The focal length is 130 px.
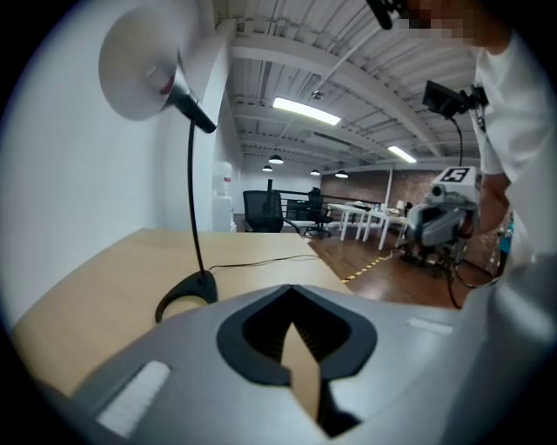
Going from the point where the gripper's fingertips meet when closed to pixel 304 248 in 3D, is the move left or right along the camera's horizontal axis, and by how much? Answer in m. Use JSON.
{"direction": "right", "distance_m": 0.098}

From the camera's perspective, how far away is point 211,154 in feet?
3.958

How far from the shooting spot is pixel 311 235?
9.679ft

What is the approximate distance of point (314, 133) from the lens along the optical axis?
3.138 m

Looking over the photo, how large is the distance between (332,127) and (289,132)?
1.322 meters

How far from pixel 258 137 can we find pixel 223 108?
2.261 m

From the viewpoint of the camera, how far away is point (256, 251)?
1.683ft

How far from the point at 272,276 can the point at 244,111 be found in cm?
344.5

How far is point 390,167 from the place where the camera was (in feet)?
12.123

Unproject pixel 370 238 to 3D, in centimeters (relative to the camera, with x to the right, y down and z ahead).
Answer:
(226.3, 44.5, 295.6)

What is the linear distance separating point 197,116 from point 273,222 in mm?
1331

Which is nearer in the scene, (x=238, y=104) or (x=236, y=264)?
(x=236, y=264)

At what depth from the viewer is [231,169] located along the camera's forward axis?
5.290 feet

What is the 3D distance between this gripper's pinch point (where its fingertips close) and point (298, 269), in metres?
0.331

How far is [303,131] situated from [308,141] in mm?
330

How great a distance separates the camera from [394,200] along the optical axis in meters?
3.708

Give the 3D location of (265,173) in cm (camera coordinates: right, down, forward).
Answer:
(-56.7, -176.1, 463.2)

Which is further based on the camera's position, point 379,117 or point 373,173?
point 373,173

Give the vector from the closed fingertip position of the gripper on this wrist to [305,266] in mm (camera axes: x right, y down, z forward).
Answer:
(76, 107, 335)

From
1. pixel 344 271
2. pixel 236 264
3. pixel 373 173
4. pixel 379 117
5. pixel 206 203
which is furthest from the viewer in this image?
pixel 373 173

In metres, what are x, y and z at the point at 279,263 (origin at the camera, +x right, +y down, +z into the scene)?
(-0.005, 0.150, 0.447)

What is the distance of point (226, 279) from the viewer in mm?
327

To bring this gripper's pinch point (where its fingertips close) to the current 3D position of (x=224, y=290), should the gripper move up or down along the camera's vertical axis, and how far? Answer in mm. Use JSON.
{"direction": "down", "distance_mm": 119}

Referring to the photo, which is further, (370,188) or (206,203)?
(370,188)

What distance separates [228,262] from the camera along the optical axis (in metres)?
0.413

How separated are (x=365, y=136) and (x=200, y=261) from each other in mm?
4582

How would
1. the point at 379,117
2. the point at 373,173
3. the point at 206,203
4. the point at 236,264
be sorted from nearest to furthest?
the point at 236,264 → the point at 206,203 → the point at 379,117 → the point at 373,173
